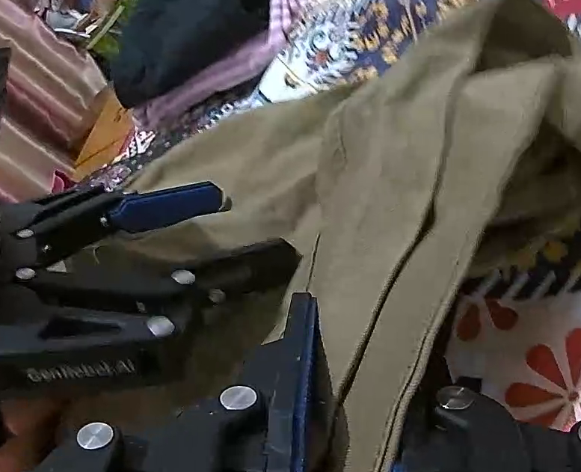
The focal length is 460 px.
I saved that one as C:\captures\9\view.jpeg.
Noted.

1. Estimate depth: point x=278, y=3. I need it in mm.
406 millimetres
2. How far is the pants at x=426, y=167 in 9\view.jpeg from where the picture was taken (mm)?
127 millimetres
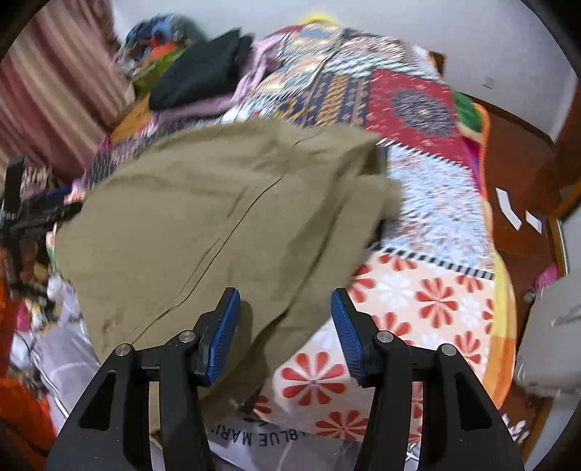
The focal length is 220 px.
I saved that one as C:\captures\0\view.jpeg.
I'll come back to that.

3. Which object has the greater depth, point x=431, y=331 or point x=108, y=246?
point x=108, y=246
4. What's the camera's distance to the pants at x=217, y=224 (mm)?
155 millimetres
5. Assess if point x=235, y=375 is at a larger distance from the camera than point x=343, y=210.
no
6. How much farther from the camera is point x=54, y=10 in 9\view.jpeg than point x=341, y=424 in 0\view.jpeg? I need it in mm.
1609 millimetres
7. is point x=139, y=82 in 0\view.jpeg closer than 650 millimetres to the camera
no
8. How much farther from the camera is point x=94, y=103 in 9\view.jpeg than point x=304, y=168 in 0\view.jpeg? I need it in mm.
1372 millimetres
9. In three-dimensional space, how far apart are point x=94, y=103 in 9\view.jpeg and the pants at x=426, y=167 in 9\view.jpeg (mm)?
1665 millimetres
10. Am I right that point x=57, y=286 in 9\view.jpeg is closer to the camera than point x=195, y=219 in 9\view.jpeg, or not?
yes
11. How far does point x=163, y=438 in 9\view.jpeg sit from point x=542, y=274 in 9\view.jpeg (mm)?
130 millimetres
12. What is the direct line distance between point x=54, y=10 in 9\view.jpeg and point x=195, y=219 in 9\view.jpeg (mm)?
2079 millimetres
